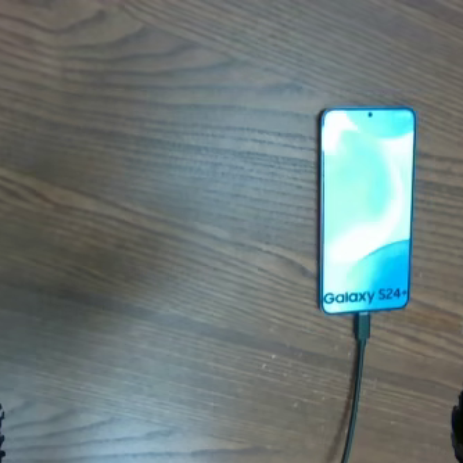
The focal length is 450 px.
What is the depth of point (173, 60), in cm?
31.3
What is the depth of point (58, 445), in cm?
34.8
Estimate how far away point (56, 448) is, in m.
0.348
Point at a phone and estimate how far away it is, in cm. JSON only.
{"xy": [369, 133], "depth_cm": 33.5}
